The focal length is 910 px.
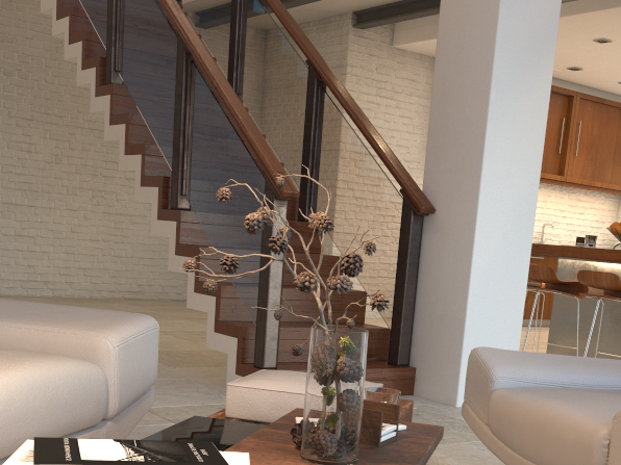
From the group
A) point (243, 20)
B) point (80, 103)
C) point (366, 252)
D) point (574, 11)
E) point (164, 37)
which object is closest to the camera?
point (366, 252)

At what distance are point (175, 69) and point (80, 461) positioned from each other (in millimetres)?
4335

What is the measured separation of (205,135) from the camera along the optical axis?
521cm

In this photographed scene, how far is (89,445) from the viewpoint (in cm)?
152

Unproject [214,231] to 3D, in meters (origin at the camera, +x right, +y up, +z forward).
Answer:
(-0.52, 0.00, 5.09)

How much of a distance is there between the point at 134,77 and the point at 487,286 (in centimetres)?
262

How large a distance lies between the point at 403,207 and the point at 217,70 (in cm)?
124

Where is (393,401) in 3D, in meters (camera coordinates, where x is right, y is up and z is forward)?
(0.20, -0.40, 2.17)

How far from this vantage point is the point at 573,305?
6784 mm

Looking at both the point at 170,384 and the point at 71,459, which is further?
the point at 170,384

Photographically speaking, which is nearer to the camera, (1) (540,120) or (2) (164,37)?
(1) (540,120)

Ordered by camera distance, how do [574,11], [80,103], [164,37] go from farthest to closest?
[80,103], [574,11], [164,37]

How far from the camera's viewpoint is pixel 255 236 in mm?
4738

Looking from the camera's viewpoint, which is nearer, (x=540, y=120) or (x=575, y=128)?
(x=540, y=120)

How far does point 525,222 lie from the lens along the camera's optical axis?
5.00 m

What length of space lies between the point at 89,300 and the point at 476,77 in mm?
5752

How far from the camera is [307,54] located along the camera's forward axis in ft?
19.6

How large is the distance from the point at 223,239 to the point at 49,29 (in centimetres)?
528

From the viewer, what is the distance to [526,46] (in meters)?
4.91

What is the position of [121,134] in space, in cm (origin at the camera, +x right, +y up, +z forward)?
(-118, 59, 602)

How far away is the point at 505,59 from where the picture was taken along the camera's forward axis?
4.83 m

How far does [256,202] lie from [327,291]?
2.97 metres

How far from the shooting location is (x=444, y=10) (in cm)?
512
